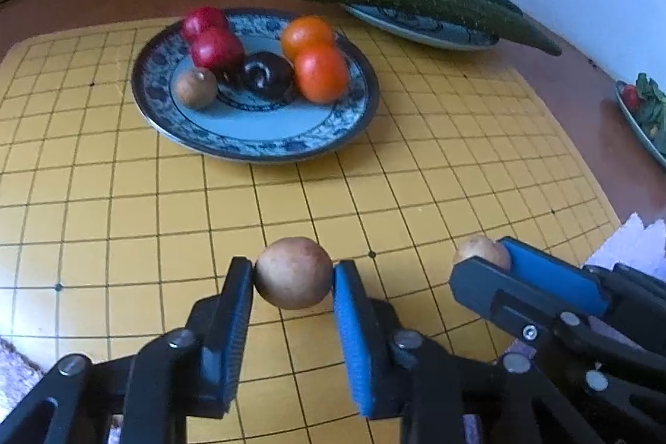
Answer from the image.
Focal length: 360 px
If this picture were projected onto a screen, which side would the yellow grid board seen at x=78, y=232 be on for the audience in front: left or right? Answer: Left
For which would a laser rangefinder at the camera measure a longer light flight time: the brown round fruit seen at x=292, y=269 or the orange seen at x=319, y=66? Answer: The orange
